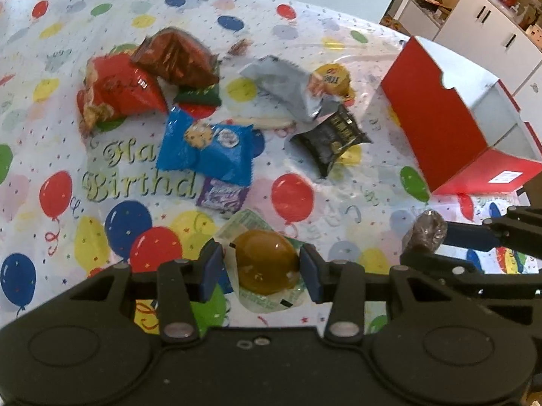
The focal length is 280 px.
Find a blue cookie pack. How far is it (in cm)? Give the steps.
Location: (208, 146)
Edge pixels: (163, 137), (252, 159)
Size in the image = √((252 − 163)² + (159 − 137)²) = 92 px
Physical size ≈ 8.1 cm
Depth = focal length × physical size / size in the image = 280 × 8.1 / 92 = 24.7 cm
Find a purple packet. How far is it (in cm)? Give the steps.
Location: (224, 193)
Edge pixels: (201, 192), (243, 202)
Size in the image = √((243 − 201)² + (202 − 192)²) = 43 px
Physical size ≈ 3.7 cm
Depth = focal length × physical size / size in the image = 280 × 3.7 / 43 = 24.1 cm
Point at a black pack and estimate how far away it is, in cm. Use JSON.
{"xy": [331, 138], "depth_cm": 27.4}
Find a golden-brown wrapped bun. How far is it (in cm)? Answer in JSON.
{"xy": [265, 261], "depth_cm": 14.3}
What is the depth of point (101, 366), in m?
0.042
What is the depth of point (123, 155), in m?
0.239
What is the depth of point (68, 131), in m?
0.231
